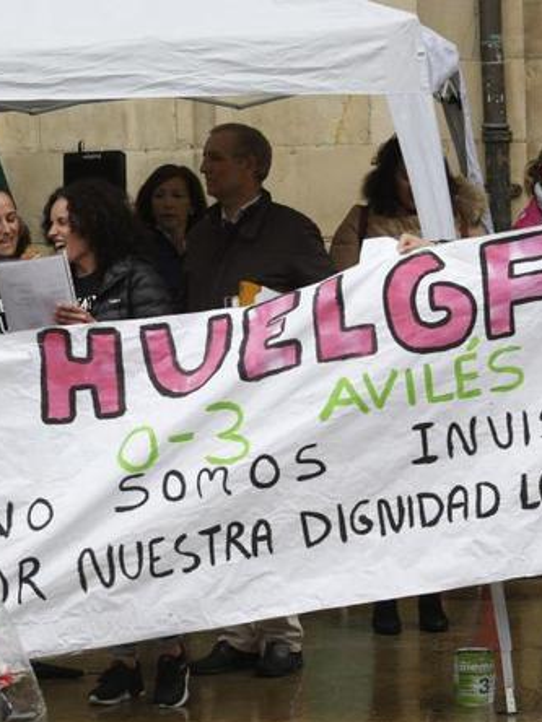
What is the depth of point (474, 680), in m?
8.55
